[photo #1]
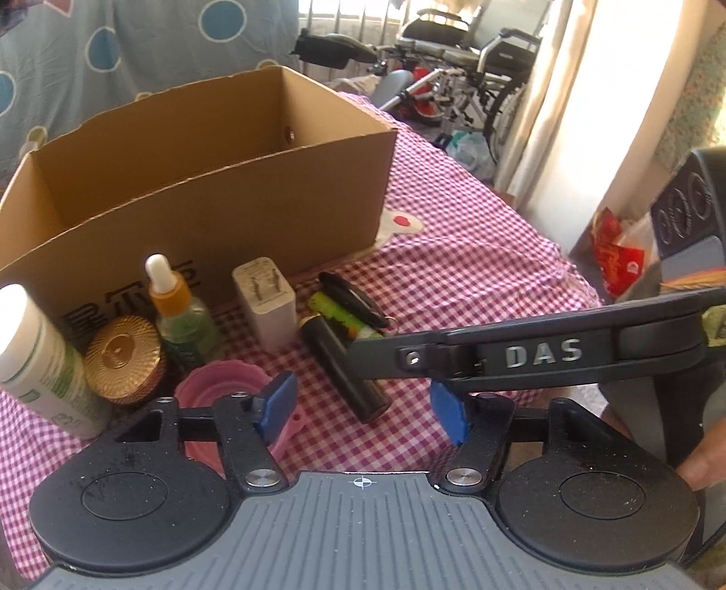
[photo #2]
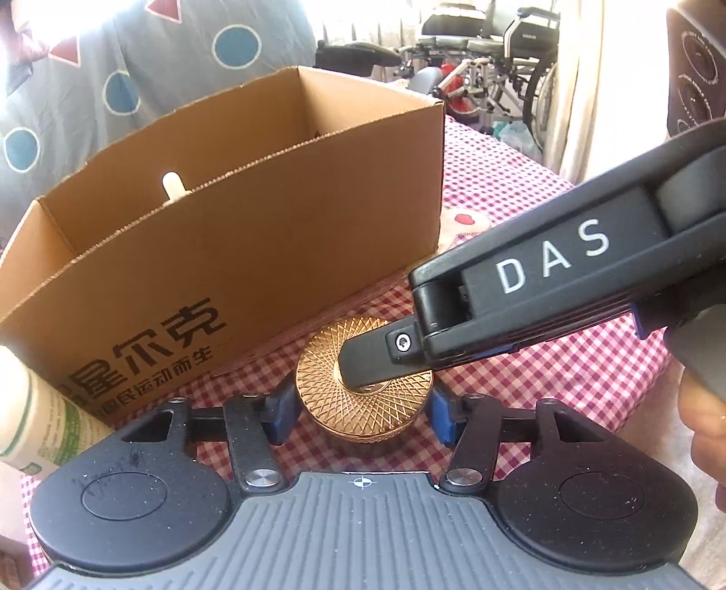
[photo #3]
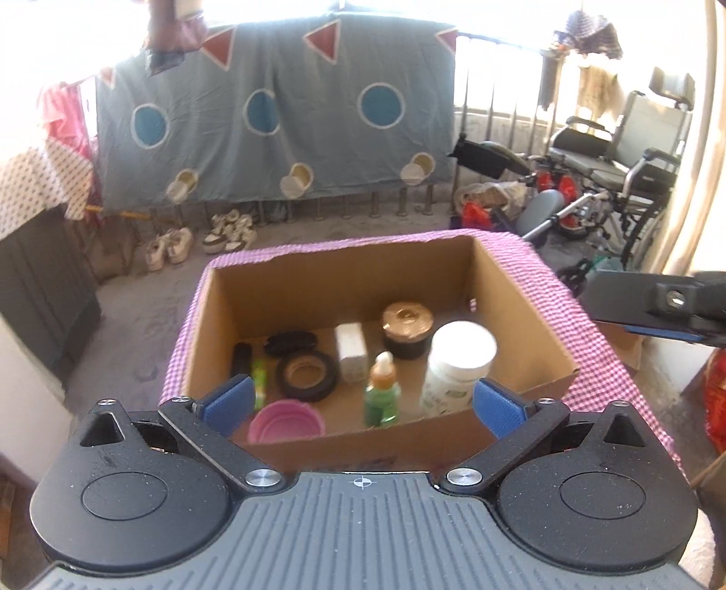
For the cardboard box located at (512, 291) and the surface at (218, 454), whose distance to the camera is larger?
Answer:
the cardboard box located at (512, 291)
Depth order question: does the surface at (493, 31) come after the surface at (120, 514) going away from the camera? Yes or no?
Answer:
yes
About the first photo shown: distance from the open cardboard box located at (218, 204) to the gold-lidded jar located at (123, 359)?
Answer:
~10.3 centimeters
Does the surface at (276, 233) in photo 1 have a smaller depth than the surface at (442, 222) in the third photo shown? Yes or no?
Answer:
yes
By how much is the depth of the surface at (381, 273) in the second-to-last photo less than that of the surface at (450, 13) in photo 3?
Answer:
86.8 centimeters
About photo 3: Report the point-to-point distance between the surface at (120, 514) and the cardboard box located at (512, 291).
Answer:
~33.1 centimeters
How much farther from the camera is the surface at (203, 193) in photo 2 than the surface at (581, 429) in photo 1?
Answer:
4.7 centimeters
